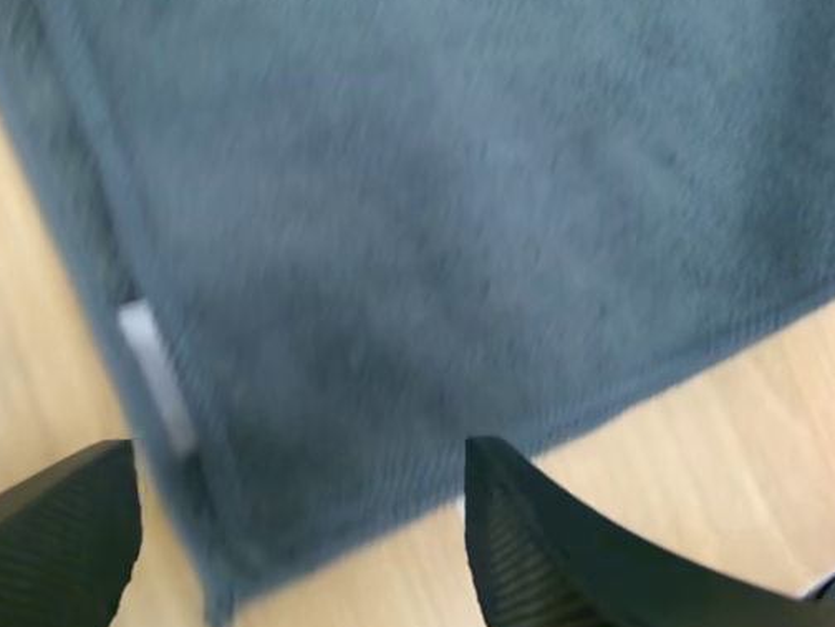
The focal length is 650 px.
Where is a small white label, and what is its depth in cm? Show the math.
Location: (154, 377)
Opposite edges: (129, 302), (186, 453)
Span in pixels = sqrt((186 - 129)^2 + (453 - 302)^2) = 161 px
Real span: about 3.3 cm
Distance from the camera = focal length * real span / span in pixels = 650 * 3.3 / 161 = 13.3 cm
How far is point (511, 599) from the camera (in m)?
0.09
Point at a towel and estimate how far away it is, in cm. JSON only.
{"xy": [458, 158], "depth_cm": 15.8}
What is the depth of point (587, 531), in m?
0.08
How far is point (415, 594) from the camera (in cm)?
14.9
